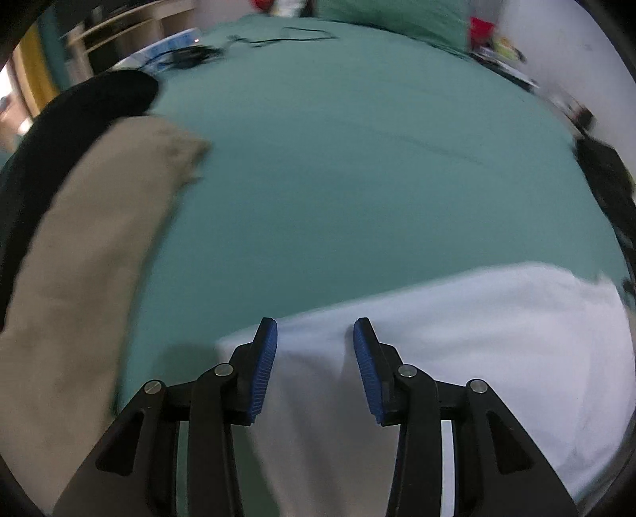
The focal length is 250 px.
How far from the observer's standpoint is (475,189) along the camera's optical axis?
183 mm

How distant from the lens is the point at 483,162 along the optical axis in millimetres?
206

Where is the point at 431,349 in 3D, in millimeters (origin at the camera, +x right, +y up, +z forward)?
(61, -48, 114)

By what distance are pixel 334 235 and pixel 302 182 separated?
0.155 ft

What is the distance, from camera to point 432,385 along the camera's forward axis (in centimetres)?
6.7

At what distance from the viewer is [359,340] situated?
103 mm

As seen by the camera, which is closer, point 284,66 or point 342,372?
point 342,372

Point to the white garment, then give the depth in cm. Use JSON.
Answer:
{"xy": [456, 350], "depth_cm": 11.3}

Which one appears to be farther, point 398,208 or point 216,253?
point 398,208

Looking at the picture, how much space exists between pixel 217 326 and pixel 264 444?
0.216 feet

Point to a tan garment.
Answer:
(87, 254)

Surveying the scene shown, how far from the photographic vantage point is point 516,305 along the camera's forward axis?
12.8cm

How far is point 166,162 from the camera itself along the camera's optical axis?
0.397 feet

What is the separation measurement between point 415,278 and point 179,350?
0.456ft

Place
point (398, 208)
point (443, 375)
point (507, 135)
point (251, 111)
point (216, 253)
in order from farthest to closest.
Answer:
1. point (507, 135)
2. point (251, 111)
3. point (398, 208)
4. point (216, 253)
5. point (443, 375)

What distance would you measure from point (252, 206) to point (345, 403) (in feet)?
0.417

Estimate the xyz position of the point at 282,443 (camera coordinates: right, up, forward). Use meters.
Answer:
(-0.016, -0.088, 0.093)

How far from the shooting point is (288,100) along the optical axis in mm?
221

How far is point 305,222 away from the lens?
0.489 ft

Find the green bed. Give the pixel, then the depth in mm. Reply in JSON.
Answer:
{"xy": [357, 179], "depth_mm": 170}
